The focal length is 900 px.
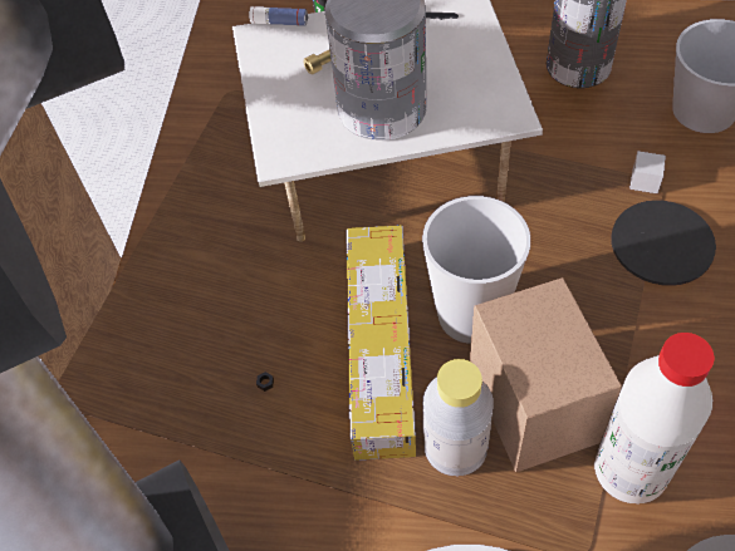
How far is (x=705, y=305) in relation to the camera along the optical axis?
0.753 metres

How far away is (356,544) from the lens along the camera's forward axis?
660 mm

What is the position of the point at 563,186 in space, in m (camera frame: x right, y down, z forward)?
(0.183, -0.083, 0.831)

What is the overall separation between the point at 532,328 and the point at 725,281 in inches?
9.19

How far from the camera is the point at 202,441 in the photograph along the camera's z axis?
0.712 m

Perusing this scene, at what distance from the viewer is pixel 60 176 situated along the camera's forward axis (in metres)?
1.304

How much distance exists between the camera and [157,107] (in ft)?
6.507

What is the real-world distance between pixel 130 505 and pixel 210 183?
1.696 ft

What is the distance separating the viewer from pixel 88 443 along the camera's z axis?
337mm

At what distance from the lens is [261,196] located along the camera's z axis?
0.846 metres

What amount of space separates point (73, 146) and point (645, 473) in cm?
160.6

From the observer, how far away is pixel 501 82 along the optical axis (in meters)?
0.759

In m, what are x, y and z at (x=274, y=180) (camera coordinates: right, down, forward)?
(-0.074, -0.076, 0.717)
